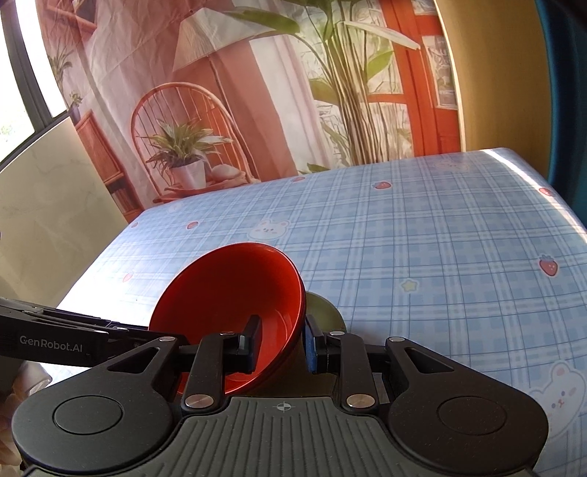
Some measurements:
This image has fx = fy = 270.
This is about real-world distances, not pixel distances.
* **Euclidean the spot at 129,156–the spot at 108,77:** 307mm
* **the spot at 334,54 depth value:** 426mm
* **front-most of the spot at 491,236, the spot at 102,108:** the spot at 491,236
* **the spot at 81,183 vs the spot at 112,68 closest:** the spot at 112,68
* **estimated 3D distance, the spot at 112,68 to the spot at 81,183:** 654mm
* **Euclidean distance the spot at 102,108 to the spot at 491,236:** 1095mm
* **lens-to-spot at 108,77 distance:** 599mm
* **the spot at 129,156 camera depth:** 811mm
